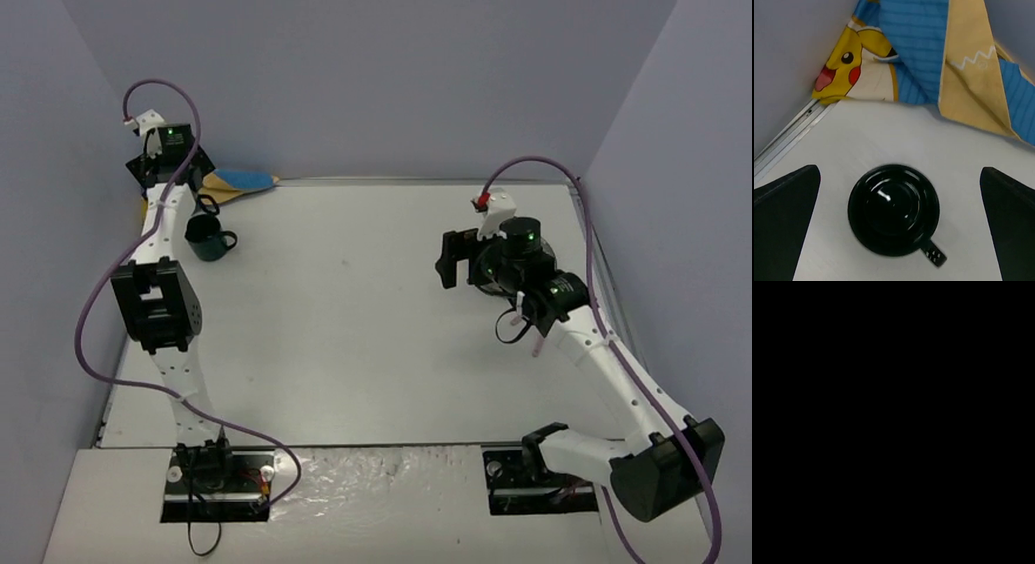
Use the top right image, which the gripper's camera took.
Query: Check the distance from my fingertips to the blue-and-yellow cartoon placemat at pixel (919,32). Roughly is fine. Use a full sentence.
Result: The distance from the fingertips to the blue-and-yellow cartoon placemat at pixel (919,32) is 0.20 metres.
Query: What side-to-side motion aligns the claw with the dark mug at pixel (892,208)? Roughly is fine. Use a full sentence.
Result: Measured left/right from the fingertips, the dark mug at pixel (892,208) sits 0.01 metres left.
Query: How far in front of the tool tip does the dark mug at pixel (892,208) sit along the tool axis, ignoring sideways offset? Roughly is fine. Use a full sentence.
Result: To be level with the dark mug at pixel (892,208), the gripper must still advance 0.04 metres.
